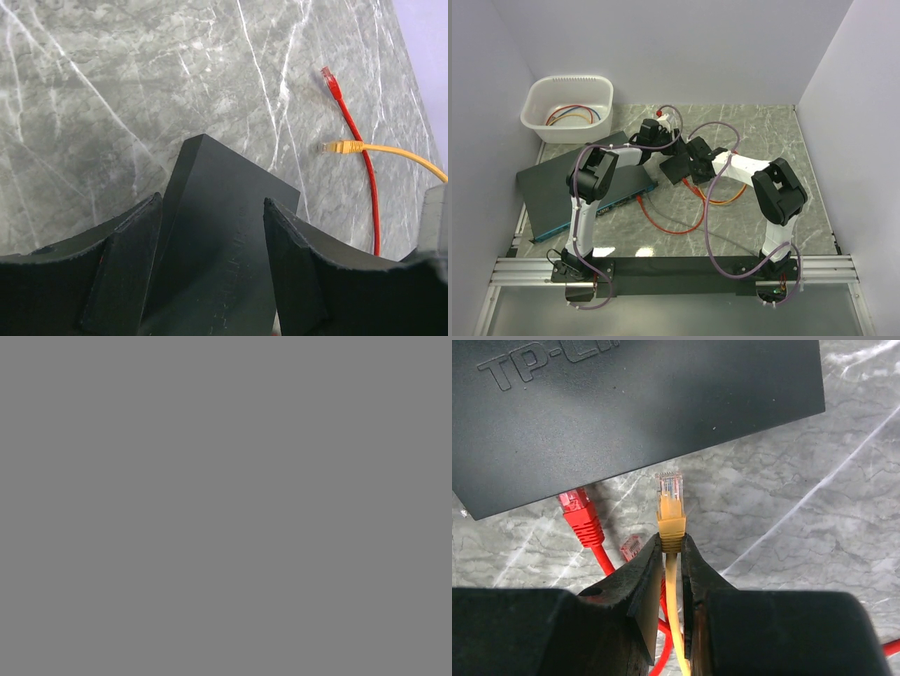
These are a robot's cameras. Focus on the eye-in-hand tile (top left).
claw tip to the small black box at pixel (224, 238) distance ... 3.4 centimetres
